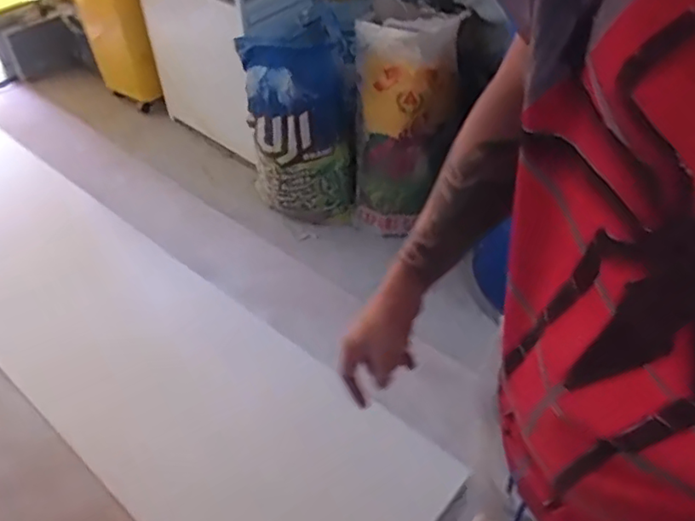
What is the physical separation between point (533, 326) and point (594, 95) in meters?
0.166

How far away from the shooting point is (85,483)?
1.483 metres

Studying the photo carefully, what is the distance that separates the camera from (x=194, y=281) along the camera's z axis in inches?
68.56

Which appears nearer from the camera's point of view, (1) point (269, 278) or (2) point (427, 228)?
(2) point (427, 228)

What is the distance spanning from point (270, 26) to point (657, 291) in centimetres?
161.0

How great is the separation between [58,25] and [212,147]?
1006 mm

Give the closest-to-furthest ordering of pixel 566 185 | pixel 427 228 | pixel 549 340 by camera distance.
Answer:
pixel 566 185
pixel 549 340
pixel 427 228

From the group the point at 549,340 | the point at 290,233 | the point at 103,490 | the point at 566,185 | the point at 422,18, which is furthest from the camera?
the point at 290,233

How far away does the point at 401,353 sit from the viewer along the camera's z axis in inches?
25.79

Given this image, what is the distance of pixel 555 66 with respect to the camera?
32.4 centimetres

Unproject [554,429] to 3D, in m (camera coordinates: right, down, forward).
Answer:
(0.133, 0.109, 0.398)

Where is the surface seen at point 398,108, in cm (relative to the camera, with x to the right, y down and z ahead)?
(13.3, -40.1, 161.2)

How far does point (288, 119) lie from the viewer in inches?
64.32

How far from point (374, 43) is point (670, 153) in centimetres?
144.1

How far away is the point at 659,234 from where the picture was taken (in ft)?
0.918

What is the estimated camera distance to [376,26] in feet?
5.264

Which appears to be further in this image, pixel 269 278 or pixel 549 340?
pixel 269 278

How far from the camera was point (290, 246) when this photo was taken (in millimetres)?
1850

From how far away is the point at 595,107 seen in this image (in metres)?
0.300

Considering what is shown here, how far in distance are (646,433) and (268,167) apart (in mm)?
1589

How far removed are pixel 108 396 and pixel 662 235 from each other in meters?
1.667

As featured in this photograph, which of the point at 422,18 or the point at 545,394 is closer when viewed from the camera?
the point at 545,394

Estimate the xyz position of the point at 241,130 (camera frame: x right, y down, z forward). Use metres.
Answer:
(-0.378, -0.461, 2.156)
